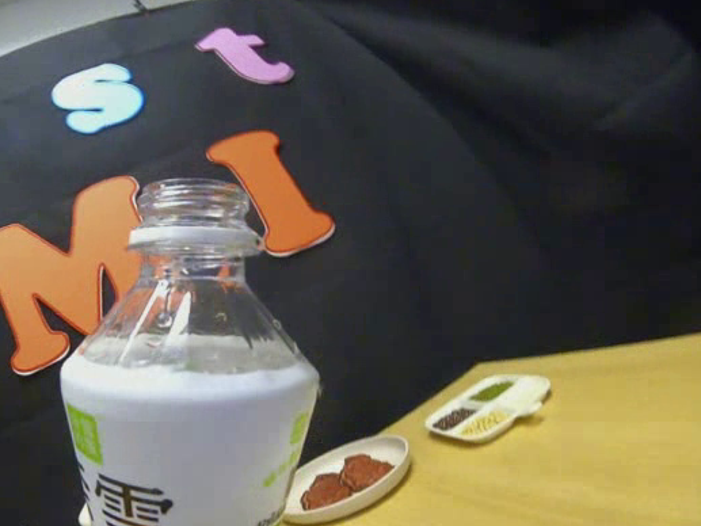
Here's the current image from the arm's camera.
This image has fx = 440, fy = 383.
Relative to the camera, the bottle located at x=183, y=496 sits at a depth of 7.0 cm.
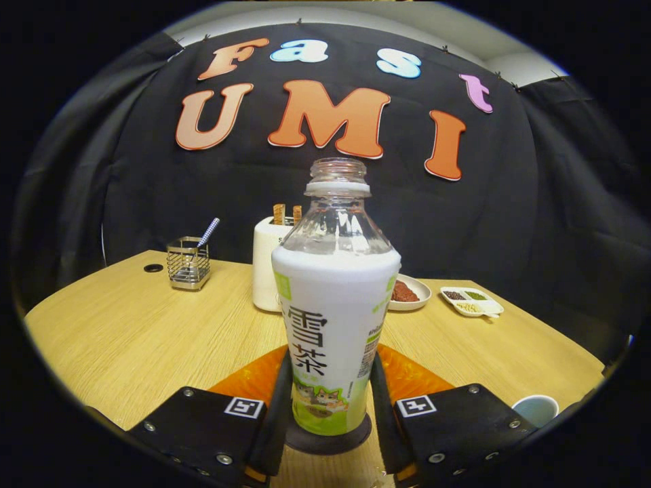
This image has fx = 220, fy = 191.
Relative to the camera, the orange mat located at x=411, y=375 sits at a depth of 9.2 cm.
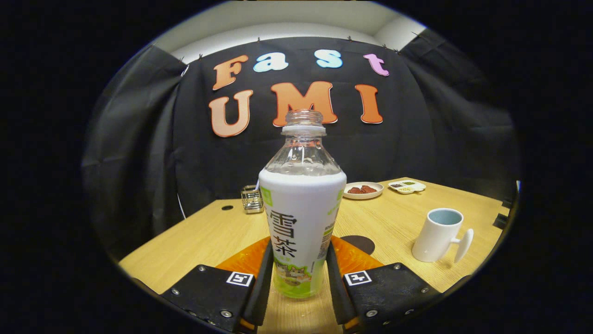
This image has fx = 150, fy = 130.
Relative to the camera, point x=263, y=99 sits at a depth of 73.1 cm.
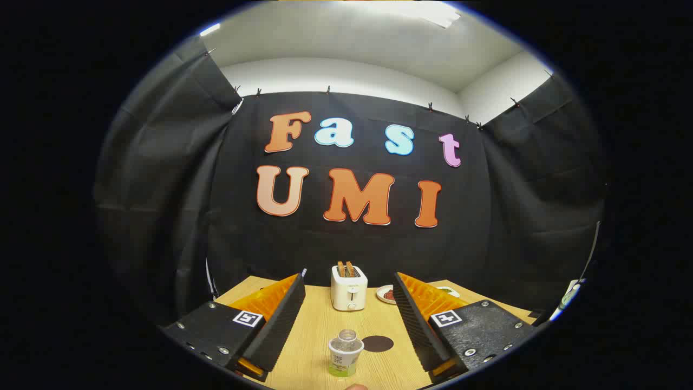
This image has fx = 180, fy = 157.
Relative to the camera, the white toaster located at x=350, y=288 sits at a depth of 53.0 cm.
